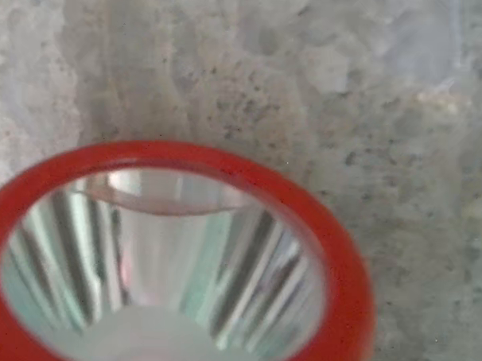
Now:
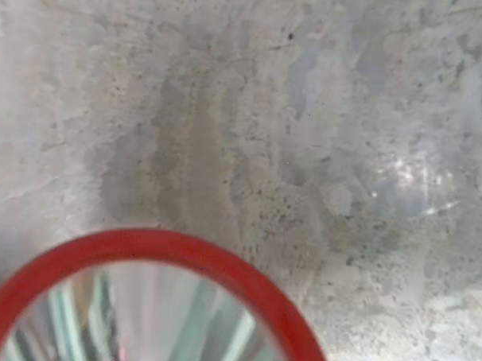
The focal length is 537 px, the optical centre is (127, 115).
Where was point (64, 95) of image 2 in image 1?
out of view
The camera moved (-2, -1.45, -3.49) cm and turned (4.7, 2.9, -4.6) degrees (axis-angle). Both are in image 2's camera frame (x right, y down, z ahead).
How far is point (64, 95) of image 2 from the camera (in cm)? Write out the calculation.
Same point in image 1: out of view, so can't triangulate
Depth ≈ 11.9 cm
